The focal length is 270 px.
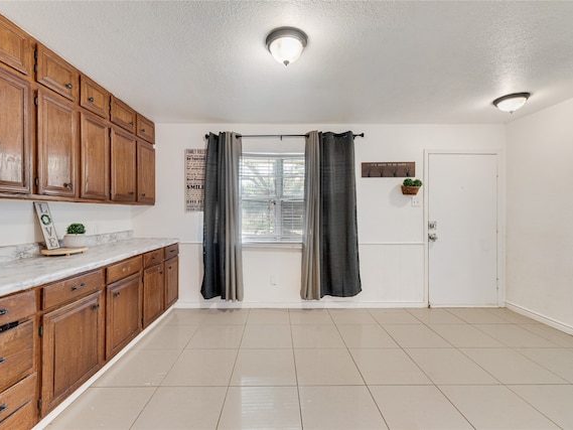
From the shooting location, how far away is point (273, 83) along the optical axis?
237 centimetres

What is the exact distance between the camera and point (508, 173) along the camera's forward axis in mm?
3586

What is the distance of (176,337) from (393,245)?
110 inches

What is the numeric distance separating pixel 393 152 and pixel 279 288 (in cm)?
232

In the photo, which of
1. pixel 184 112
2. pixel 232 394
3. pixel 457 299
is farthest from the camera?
pixel 457 299

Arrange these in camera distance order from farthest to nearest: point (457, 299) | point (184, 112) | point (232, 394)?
point (457, 299) > point (184, 112) > point (232, 394)

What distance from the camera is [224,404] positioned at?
1.75m

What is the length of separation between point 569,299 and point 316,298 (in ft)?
8.42

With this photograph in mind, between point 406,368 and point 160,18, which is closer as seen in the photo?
point 160,18

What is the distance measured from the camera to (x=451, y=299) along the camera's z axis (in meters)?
3.61

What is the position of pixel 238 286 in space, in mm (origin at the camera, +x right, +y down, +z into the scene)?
(-609, 891, 3290)

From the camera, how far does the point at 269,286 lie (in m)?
3.47

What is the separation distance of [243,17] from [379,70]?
121cm

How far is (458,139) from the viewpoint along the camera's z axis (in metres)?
3.60

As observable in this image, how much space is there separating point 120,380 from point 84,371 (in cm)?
30

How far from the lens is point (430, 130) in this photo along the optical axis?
11.8 feet

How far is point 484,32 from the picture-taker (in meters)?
1.77

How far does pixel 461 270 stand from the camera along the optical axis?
3.61m

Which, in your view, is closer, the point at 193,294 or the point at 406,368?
the point at 406,368

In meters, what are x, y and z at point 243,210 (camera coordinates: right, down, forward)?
(-0.57, -0.05, 3.45)

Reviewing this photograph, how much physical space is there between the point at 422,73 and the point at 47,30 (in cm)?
272

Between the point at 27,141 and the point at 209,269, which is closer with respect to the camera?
the point at 27,141

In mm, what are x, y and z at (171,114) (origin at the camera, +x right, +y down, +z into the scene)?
(-1365, -1192, 3089)
